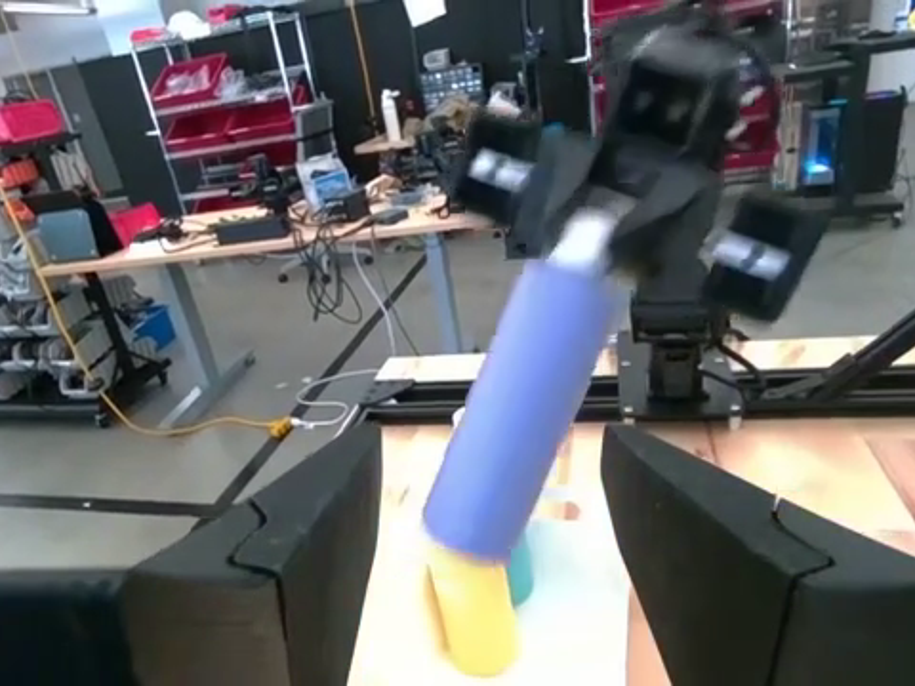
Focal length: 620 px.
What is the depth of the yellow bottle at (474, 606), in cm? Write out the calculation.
Physical size ≈ 4.9 cm
Edge pixels: (438, 615), (509, 599)
Size in the image = √((509 − 438)² + (615 − 599)²) = 73 px
Depth = focal length × physical size ÷ size in the image = 620 × 4.9 ÷ 73 = 41.6 cm
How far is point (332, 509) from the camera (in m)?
0.076
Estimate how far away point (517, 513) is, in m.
0.278
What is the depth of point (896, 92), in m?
3.288
